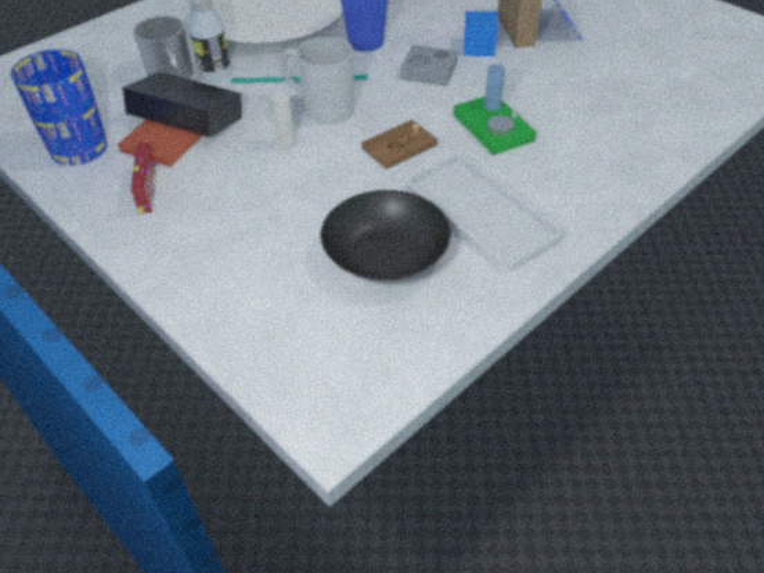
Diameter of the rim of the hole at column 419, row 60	3 cm
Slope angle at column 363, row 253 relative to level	0°
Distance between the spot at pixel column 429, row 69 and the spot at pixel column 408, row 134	14 cm
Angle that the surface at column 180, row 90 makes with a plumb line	77°
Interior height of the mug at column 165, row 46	7 cm
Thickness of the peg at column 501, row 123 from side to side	3 cm
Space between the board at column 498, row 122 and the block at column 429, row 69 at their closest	6 cm
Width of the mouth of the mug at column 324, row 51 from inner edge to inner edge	7 cm
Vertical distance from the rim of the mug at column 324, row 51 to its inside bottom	8 cm
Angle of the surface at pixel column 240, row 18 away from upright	90°
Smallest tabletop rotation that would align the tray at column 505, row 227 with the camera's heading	35°
